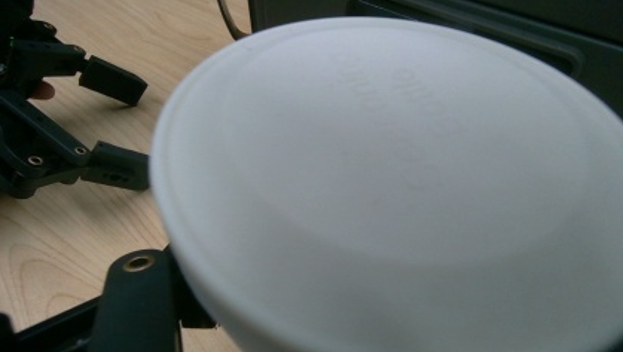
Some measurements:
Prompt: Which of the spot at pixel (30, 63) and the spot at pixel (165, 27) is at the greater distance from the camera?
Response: spot at pixel (165, 27)

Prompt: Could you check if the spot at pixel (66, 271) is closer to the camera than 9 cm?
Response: nope

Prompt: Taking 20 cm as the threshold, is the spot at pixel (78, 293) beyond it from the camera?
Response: nope

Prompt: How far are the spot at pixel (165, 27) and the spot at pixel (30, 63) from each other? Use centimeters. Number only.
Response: 16.4

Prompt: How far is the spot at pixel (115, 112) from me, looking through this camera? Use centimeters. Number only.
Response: 20.6

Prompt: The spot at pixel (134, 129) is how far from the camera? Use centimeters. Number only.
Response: 19.7

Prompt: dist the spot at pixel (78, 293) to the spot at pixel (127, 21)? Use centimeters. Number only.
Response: 27.6

